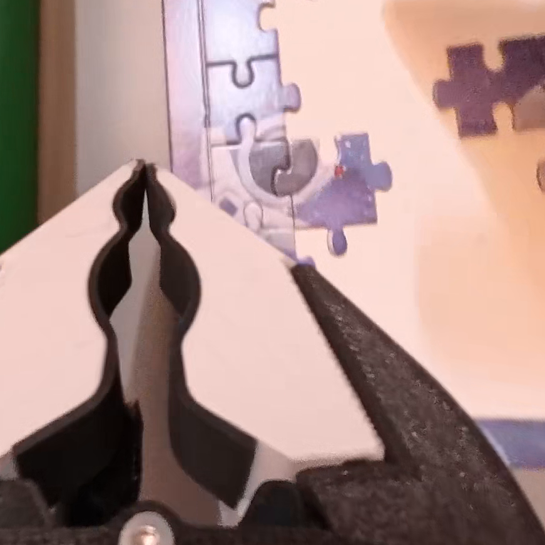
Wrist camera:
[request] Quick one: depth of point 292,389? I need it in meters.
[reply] 0.077 meters
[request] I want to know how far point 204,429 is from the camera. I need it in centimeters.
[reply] 7.4 centimeters
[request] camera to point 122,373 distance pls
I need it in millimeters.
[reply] 181 millimeters
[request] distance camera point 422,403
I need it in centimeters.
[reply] 7.9 centimeters
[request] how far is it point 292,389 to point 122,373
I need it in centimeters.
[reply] 12.0 centimeters
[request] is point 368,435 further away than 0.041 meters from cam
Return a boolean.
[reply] true
